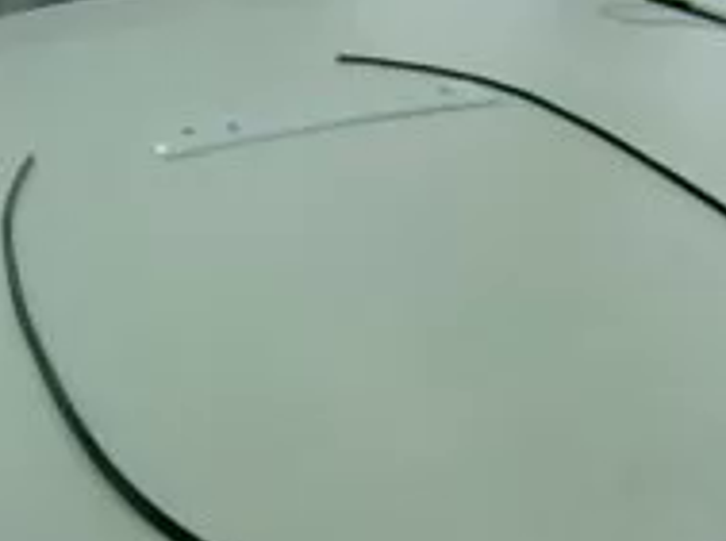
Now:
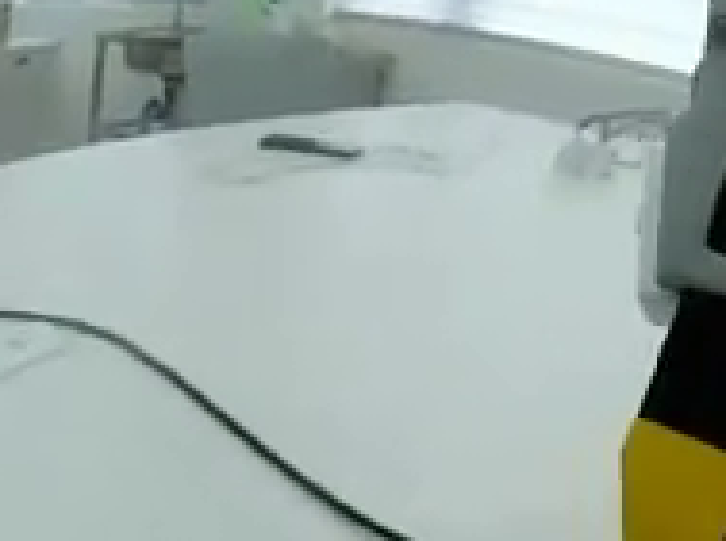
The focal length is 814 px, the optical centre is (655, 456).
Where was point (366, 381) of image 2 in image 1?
out of view
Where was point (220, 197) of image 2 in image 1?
[615, 30]
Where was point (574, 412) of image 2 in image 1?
out of view
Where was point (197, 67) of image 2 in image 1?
out of view
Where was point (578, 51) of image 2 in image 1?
out of view
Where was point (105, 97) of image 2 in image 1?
out of view
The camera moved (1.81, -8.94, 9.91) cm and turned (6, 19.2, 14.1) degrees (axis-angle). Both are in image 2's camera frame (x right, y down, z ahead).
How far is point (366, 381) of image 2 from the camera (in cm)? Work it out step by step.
In image 1: out of view, so can't triangulate
Estimated depth ~ 53.3 cm
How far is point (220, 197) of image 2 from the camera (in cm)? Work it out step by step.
In image 1: (615, 30)
Lens distortion: too large to triangulate
Estimated depth ~ 83.3 cm
